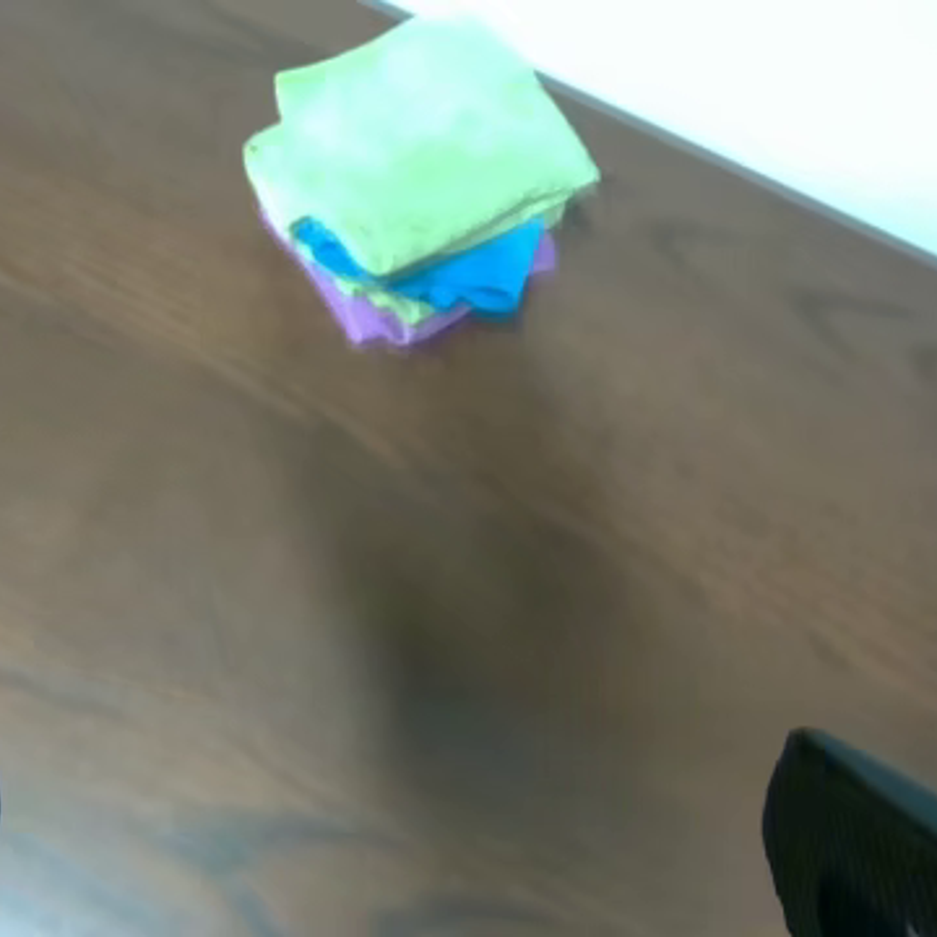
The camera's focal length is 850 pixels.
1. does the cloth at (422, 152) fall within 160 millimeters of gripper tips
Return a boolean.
false
